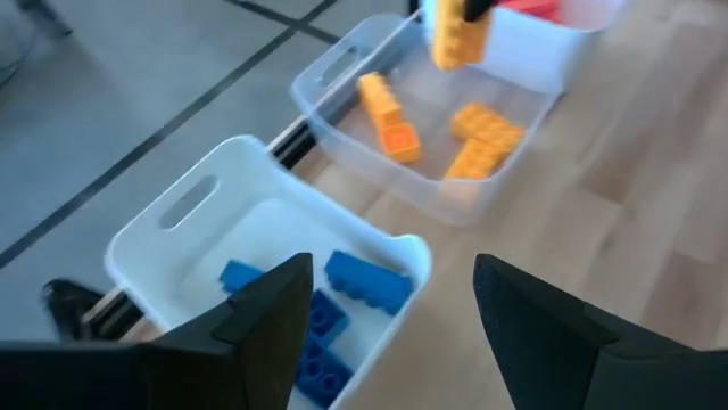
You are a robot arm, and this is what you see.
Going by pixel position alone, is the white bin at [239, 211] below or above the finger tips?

Above.

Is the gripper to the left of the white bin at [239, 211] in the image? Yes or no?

no

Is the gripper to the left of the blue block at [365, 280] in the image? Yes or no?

no

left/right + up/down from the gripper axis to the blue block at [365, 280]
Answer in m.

0.011 m left, then 0.085 m down.

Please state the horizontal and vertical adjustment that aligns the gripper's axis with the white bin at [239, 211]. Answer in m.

0.128 m left, then 0.063 m down.

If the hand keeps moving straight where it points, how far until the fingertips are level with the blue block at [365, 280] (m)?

0.137 m forward.

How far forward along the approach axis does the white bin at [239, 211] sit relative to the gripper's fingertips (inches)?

Approximately 8.7 in.

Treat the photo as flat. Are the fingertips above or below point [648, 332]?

Above.

